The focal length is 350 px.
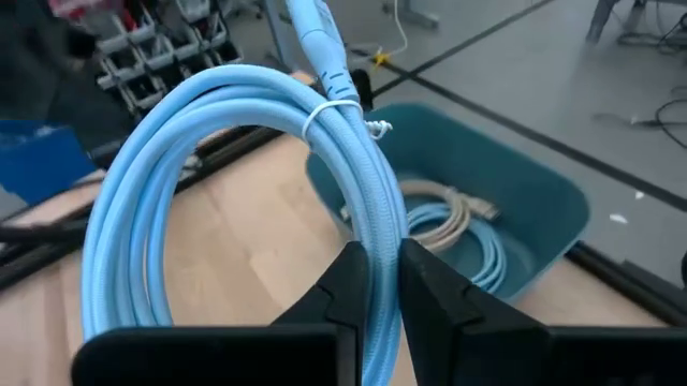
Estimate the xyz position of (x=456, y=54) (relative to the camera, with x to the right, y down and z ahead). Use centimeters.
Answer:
(77.1, -97.0, 237.2)

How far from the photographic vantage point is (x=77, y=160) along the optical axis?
1.923 meters

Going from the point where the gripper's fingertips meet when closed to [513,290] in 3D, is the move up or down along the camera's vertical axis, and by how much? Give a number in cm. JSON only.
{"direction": "down", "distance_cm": 8.8}

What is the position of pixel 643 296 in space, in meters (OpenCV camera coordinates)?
(0.303, 0.103, 0.347)

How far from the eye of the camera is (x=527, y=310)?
37.3cm

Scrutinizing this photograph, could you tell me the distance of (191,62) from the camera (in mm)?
2018

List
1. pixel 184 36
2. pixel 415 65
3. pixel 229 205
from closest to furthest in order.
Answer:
pixel 229 205
pixel 184 36
pixel 415 65

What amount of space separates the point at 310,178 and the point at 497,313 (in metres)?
0.363

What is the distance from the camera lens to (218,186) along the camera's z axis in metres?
0.591

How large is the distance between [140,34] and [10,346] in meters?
1.832

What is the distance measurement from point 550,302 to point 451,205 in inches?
6.04

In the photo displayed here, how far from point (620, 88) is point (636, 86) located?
72 millimetres

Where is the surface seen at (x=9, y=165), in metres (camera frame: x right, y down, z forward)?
(-1.747, -0.152, 1.785)

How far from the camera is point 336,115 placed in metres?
0.110

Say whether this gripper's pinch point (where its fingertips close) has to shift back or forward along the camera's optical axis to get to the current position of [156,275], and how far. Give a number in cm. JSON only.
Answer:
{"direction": "forward", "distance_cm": 2.6}

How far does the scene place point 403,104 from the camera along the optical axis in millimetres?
441

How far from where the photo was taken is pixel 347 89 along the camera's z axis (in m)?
0.114

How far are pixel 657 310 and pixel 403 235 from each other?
0.384m

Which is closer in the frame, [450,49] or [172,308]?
[172,308]

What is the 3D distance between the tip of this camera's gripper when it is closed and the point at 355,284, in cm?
3.6

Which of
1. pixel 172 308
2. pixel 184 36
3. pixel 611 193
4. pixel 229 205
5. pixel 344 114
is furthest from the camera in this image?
pixel 184 36

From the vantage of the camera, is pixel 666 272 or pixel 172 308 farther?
pixel 666 272

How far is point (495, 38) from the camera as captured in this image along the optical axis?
242.6cm

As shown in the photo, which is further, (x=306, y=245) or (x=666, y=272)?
(x=666, y=272)

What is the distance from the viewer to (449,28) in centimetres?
273.7

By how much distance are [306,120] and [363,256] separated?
0.050 meters

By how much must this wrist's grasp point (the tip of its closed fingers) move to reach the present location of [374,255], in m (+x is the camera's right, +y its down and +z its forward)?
(-0.002, 0.000, -0.002)
